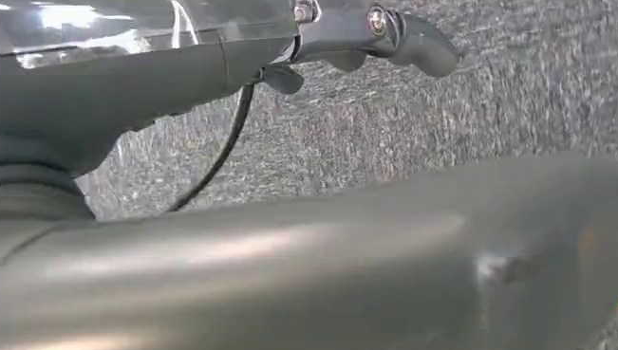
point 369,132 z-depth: 63.1 centimetres.
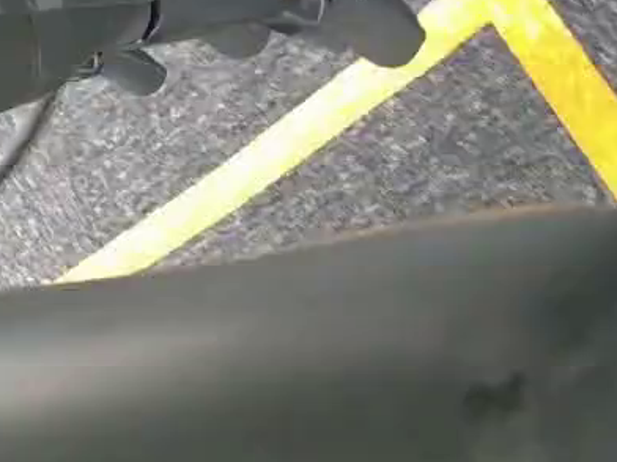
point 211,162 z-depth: 65.8 centimetres.
